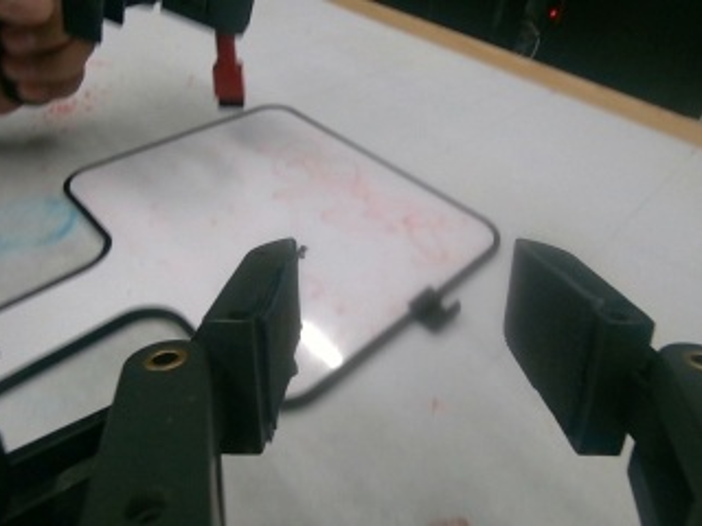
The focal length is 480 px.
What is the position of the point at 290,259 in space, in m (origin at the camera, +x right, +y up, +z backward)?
(-0.012, 0.001, -0.094)

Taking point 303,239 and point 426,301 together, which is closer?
point 426,301

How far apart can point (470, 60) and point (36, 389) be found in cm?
42.5

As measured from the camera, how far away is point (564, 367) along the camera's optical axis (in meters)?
0.081

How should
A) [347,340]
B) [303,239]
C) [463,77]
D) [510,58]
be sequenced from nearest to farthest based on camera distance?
[347,340], [303,239], [463,77], [510,58]

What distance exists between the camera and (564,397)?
8.1 centimetres

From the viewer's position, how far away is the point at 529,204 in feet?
0.929

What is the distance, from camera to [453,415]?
0.598 ft

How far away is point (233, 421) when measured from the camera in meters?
0.075

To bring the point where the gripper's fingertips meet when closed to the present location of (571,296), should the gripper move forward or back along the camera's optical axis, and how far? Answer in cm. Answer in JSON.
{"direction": "back", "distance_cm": 3.2}

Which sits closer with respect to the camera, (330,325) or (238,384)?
(238,384)

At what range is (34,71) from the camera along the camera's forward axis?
0.253m

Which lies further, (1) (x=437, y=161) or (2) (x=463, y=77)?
(2) (x=463, y=77)

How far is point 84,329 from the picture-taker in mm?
200

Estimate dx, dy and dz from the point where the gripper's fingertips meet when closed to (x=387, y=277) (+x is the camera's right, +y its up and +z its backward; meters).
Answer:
(0.005, 0.000, -0.116)

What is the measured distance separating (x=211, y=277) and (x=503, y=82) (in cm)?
32.1

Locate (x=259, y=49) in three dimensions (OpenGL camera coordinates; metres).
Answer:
(-0.083, 0.195, -0.436)

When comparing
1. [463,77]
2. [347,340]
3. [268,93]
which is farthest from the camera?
[463,77]

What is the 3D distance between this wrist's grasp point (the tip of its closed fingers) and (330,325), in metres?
0.098

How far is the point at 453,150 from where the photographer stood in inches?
12.80

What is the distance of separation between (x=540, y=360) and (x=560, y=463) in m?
0.106

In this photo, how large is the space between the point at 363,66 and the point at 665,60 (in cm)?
148.0

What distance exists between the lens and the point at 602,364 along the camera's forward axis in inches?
2.86

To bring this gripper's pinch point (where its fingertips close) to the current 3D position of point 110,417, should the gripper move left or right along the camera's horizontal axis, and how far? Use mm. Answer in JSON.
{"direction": "left", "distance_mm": 41}

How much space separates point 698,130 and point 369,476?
430 mm

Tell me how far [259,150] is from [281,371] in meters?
0.246

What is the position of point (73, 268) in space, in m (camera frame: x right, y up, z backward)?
(-0.132, -0.003, -0.230)
